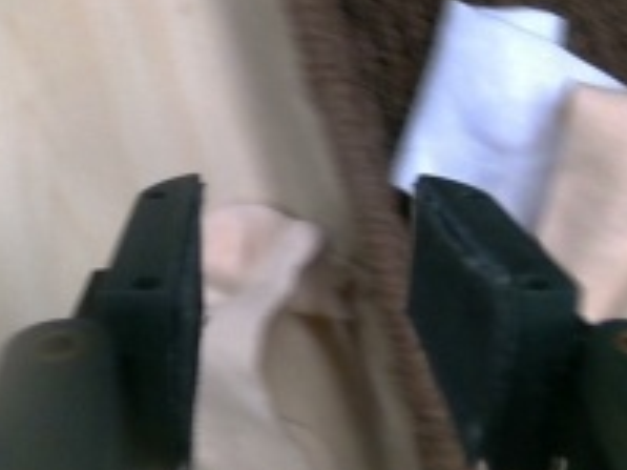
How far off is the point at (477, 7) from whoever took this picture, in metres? 0.282 metres
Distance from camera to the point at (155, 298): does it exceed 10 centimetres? nope
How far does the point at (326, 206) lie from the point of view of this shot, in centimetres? 28.0 centimetres
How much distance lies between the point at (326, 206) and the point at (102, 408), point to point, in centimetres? 22.2 centimetres
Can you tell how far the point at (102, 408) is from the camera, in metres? 0.061 metres
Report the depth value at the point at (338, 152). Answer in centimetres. 17.2 centimetres
